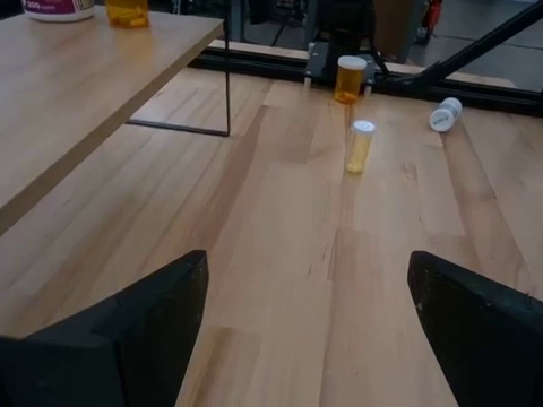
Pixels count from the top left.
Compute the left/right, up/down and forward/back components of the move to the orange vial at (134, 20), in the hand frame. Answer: left 0.155 m, up 0.106 m, forward 0.301 m
